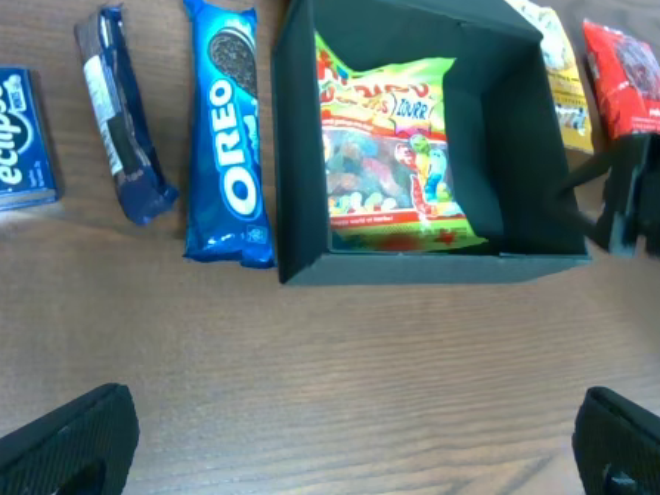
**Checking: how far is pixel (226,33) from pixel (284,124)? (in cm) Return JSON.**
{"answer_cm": 6.9}

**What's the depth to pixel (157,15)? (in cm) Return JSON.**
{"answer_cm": 34.4}

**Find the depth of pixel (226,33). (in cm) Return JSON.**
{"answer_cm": 31.1}

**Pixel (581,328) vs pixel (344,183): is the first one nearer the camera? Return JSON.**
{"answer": false}

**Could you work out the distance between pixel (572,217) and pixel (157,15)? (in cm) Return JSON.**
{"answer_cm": 32.0}

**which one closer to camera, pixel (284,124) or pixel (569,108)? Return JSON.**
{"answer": "pixel (284,124)"}

